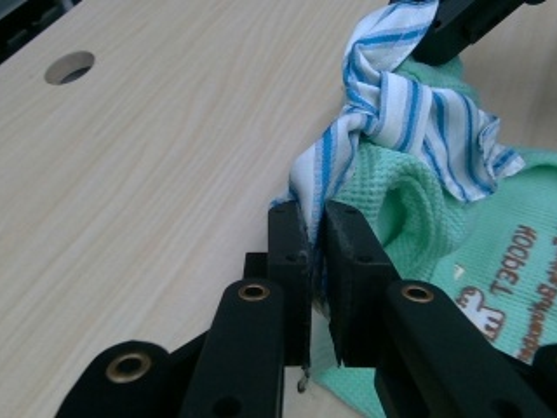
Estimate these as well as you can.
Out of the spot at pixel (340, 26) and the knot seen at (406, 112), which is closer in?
knot seen at (406, 112)
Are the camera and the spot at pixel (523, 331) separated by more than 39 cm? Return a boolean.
False
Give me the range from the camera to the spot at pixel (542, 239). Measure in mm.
197
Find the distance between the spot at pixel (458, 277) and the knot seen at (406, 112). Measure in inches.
4.7
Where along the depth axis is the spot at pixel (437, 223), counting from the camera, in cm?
11.3
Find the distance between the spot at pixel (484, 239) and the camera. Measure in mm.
202
